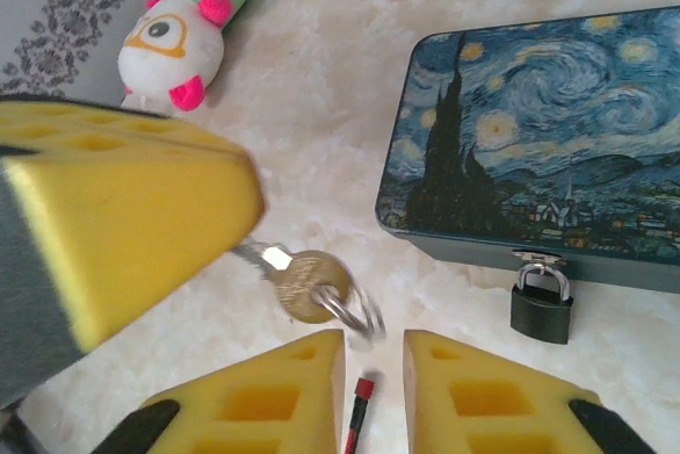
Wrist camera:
Q1. To get the plush toy at (186,26) over to the tin at (580,129), would it have to go right or left in the image? Return JSON.
A1. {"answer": "right"}

Q2. Going by the picture alone, is the plush toy at (186,26) up or down from the tin at (580,129)? One word. Return JSON.
A2. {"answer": "up"}

Q3. Hey, how would you shift the padlock at (543,303) so it ends up where the plush toy at (186,26) is? Use the camera's left/right, up/down and forward/back. Use centimeters. Count right and up and forward as positive. Return JSON.
A3. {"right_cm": -27.6, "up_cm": 21.9, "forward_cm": 21.4}

Q4. What is the depth of the tin at (580,129) relative to the plush toy at (186,26), as seen from the camera: farther or closer? Return JSON.
A4. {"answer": "closer"}

